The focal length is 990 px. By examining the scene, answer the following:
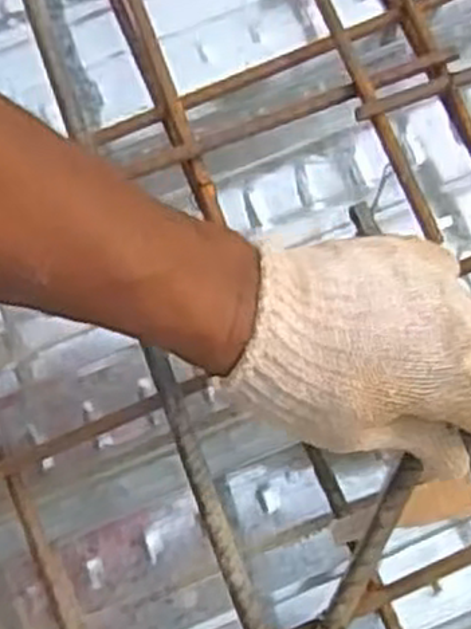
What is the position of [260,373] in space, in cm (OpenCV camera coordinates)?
(1.1, 2.4, 39.9)

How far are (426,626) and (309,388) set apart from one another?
0.18m

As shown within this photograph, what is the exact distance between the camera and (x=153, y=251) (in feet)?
1.23

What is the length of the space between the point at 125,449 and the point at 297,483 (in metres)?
0.11

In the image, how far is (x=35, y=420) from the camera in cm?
60.3

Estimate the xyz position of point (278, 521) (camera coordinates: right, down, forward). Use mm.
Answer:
(23, 111, 526)

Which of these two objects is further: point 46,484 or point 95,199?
point 46,484

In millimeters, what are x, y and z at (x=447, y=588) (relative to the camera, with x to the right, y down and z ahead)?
(111, 143, 504)

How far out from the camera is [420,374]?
398 millimetres

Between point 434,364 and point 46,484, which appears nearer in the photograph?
point 434,364

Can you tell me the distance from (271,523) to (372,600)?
0.07 metres

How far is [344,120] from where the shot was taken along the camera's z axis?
621 millimetres

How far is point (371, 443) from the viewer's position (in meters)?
0.42

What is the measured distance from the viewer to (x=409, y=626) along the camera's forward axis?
0.50 metres

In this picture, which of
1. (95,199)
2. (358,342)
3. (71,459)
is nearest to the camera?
(95,199)

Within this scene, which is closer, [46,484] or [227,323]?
[227,323]

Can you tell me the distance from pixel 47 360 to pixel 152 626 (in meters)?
0.18

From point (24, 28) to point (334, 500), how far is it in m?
0.36

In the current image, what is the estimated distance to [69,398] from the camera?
0.61 m

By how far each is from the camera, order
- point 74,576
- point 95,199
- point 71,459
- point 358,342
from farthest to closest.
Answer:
point 71,459 > point 74,576 > point 358,342 > point 95,199

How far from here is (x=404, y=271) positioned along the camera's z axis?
42.4cm

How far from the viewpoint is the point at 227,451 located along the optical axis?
589 mm

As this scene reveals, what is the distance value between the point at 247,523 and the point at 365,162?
0.24 metres
